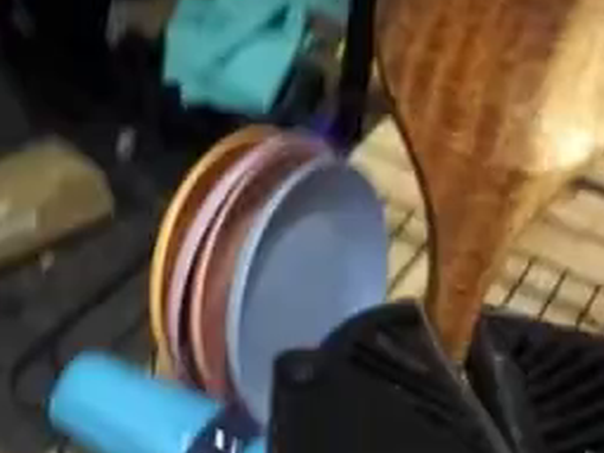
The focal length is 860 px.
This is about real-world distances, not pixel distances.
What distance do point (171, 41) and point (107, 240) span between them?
561 millimetres

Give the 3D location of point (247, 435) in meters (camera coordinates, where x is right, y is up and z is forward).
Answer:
(-0.031, -0.117, 0.478)

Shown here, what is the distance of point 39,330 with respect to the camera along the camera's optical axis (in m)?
1.718

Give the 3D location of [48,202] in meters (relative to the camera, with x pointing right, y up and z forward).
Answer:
(-0.558, 0.052, 1.873)

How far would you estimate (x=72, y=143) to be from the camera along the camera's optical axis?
2.274 meters

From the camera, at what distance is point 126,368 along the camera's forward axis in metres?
0.525

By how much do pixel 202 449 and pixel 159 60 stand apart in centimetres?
195.7

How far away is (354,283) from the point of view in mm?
611

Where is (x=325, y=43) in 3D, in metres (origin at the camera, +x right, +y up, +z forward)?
(0.057, 0.456, 2.176)

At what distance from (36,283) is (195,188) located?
1.441 m

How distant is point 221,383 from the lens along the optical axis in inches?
19.71

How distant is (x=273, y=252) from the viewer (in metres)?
0.548

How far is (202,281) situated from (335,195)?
0.421 ft

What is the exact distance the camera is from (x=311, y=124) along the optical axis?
2.132 m

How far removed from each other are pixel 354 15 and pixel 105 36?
3.346 ft

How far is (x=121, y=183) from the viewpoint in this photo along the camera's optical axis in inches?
84.12

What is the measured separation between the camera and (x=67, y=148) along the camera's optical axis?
2.027m

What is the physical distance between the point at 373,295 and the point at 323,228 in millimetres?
69
